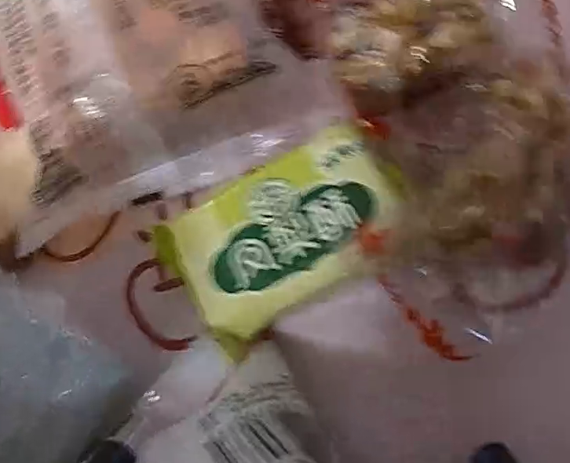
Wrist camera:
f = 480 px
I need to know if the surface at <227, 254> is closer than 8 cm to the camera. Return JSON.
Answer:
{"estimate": false}
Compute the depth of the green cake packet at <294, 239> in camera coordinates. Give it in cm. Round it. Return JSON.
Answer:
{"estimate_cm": 12}
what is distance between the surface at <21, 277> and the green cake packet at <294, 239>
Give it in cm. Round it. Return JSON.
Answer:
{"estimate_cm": 11}
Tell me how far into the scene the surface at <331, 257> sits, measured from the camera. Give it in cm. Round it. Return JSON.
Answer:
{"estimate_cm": 12}
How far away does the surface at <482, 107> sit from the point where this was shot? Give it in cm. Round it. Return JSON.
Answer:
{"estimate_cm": 11}
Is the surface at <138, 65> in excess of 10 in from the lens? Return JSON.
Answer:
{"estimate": false}
